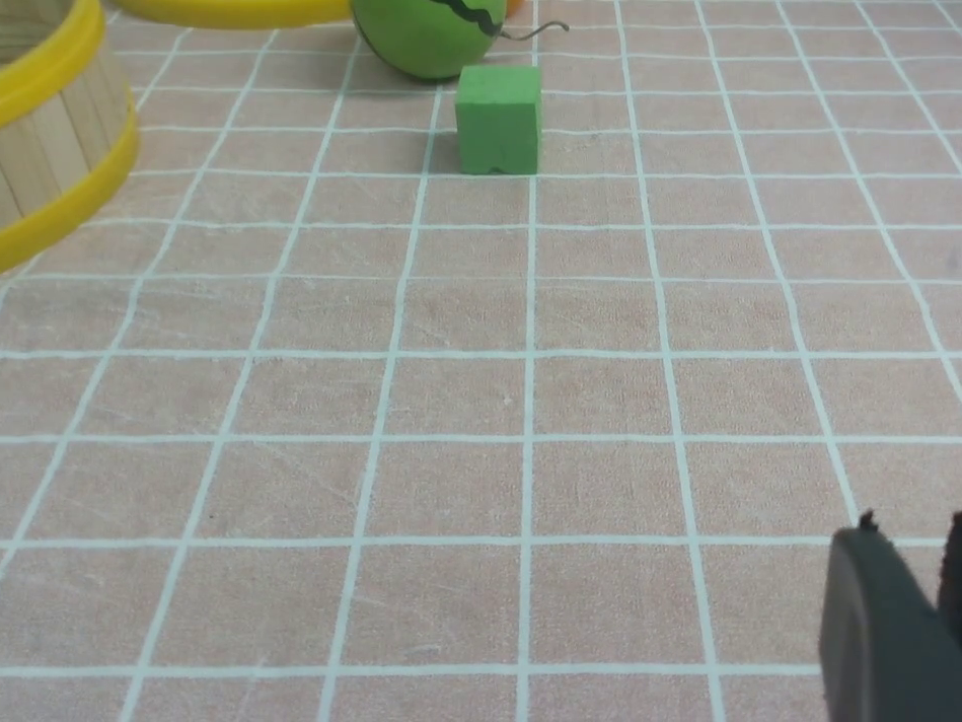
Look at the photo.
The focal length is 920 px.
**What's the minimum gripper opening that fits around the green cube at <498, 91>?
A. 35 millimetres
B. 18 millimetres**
A. 35 millimetres

